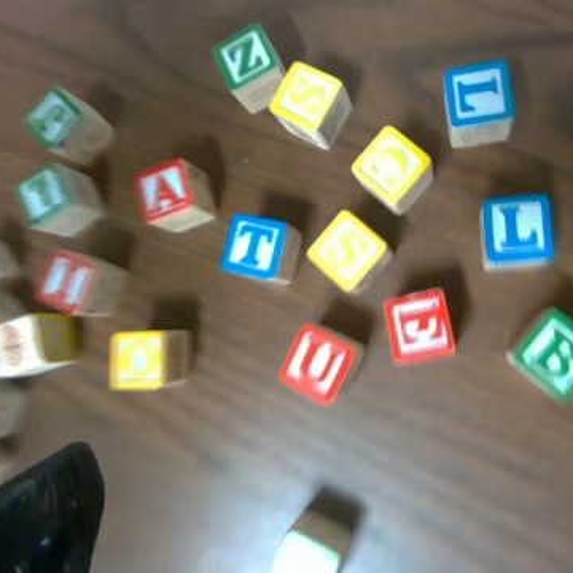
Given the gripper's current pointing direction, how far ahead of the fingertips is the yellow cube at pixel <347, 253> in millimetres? 167
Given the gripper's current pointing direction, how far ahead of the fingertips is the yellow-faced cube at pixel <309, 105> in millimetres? 208
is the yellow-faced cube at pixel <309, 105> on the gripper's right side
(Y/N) N
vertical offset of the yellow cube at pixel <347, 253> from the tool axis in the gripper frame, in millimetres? 21 down
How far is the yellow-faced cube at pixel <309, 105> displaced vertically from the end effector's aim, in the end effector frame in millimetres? 44 up
